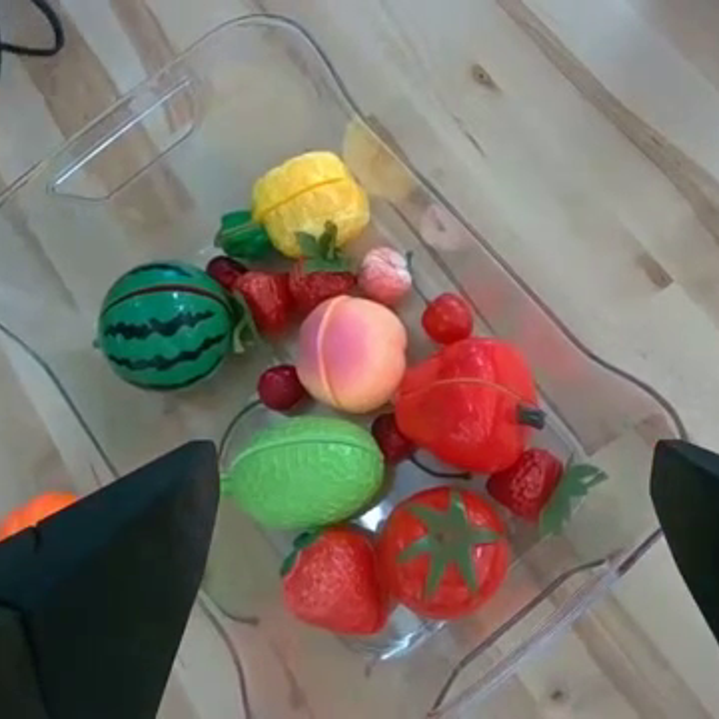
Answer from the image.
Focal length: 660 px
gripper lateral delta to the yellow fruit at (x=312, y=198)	Left 5 centimetres
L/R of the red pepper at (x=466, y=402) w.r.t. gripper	Right
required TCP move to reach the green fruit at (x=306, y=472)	Left 5 centimetres / down 9 centimetres / forward 15 centimetres
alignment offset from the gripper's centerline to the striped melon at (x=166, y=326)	Left 11 centimetres / down 3 centimetres
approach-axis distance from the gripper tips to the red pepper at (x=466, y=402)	15 centimetres
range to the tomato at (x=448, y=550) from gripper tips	16 centimetres
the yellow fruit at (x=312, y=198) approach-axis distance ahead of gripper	22 centimetres
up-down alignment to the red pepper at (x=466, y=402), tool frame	Down 6 centimetres
